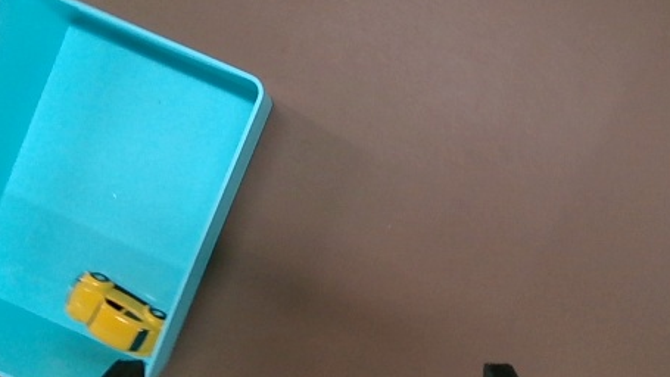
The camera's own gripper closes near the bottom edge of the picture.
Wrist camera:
### How big is the gap between the gripper tips and the yellow beetle car?
about 45.0 cm

